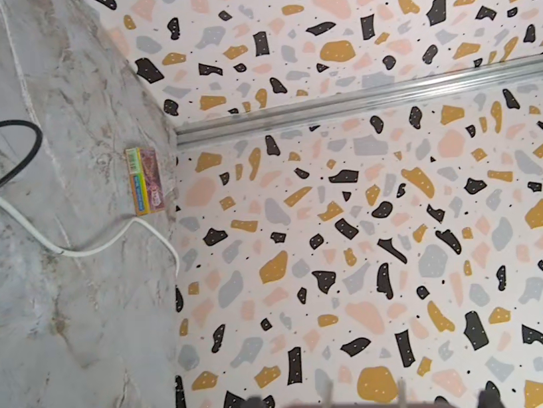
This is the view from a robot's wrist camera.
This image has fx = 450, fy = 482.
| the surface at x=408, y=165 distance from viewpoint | 33.4in. |
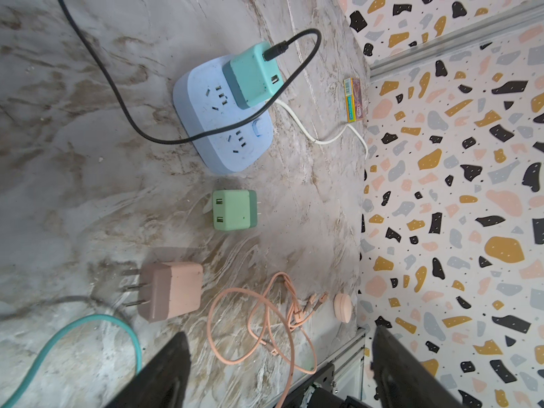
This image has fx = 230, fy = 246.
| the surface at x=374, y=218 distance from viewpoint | 26.3in. |
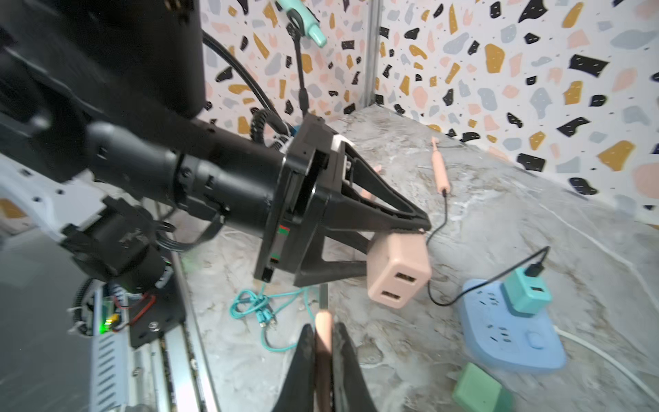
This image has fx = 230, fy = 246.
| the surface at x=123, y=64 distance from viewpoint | 3.5in. |
